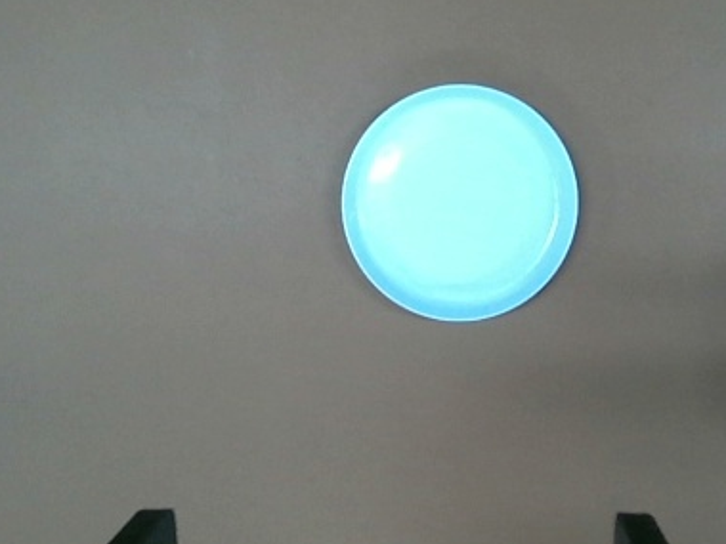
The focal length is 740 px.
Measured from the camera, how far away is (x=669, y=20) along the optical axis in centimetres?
56.2

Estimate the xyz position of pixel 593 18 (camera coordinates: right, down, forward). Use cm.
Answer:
(18.2, -20.1, 57.0)

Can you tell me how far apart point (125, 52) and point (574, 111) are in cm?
36.5

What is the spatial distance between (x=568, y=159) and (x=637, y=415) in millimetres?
219

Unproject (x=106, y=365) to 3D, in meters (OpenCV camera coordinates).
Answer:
(-0.214, 0.079, 0.647)

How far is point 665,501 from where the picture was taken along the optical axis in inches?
23.46

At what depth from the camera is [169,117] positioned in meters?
0.62

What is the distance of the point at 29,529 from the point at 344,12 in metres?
0.52

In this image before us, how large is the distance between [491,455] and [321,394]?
0.15 meters

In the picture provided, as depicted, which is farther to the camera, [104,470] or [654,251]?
[104,470]

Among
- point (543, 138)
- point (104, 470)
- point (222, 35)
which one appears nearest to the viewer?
point (543, 138)

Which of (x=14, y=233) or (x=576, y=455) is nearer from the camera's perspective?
(x=576, y=455)

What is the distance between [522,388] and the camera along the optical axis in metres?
0.60

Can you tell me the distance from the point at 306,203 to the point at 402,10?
6.77 inches

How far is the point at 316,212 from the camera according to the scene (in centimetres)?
61.2

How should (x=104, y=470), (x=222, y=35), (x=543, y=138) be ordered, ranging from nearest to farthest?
(x=543, y=138)
(x=222, y=35)
(x=104, y=470)

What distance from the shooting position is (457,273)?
1.953 feet

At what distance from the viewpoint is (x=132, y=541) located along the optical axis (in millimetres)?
140

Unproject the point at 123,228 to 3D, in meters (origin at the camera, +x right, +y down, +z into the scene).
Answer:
(-0.196, -0.036, 0.634)

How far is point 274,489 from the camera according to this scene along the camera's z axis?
63.8cm

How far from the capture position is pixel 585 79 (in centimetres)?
57.5

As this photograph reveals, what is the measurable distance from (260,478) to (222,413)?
0.06 metres
